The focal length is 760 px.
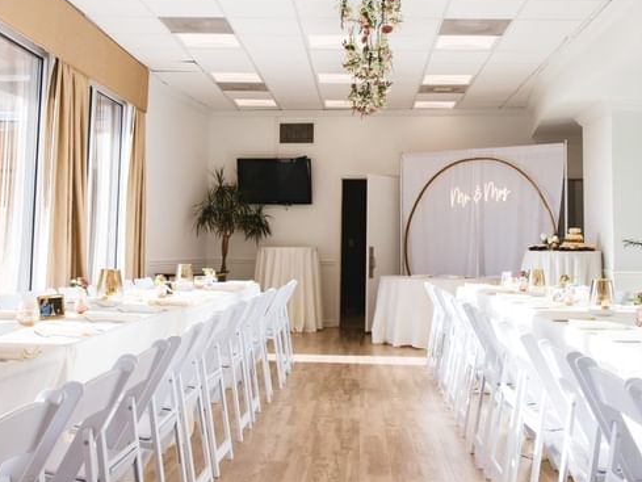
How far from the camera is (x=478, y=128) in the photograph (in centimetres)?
1169

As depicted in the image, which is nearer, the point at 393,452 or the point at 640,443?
the point at 640,443

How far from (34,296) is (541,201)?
812 centimetres

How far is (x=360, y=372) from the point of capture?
750cm

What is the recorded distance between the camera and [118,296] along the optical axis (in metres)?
5.03

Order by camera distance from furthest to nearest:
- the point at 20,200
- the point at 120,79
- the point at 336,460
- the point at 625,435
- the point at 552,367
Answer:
the point at 120,79 → the point at 20,200 → the point at 336,460 → the point at 552,367 → the point at 625,435

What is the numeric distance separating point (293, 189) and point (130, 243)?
3.45 m

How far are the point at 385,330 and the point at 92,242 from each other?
12.4 feet

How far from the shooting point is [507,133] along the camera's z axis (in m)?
11.6

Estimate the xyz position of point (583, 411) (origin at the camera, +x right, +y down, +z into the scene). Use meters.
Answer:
(0.93, 0.60, 2.71)

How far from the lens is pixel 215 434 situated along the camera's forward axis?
5010 millimetres

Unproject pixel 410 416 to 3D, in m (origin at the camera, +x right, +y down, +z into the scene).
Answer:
(0.65, 1.26, 5.56)

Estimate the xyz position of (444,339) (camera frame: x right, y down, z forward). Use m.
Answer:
(1.15, 0.91, 7.13)

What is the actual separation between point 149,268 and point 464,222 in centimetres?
442

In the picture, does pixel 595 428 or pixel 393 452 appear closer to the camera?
pixel 595 428

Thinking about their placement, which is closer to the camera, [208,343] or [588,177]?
[208,343]

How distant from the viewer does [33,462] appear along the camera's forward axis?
1806 mm

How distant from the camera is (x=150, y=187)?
31.9 ft

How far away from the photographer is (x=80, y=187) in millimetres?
7372

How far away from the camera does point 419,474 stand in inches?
163

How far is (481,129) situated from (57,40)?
6.98m

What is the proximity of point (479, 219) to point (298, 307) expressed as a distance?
9.47ft

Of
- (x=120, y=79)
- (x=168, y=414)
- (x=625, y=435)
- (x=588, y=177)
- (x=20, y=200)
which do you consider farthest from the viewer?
(x=588, y=177)
